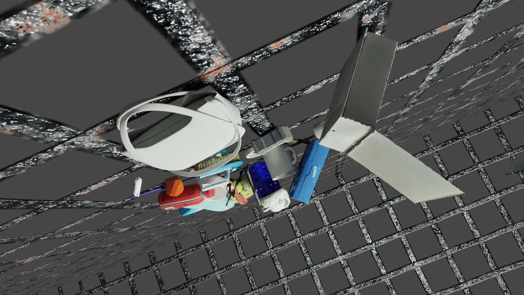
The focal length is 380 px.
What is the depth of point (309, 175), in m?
1.200
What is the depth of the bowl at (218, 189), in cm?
118.1
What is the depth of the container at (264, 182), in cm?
135.1
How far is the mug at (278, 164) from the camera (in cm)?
121.4
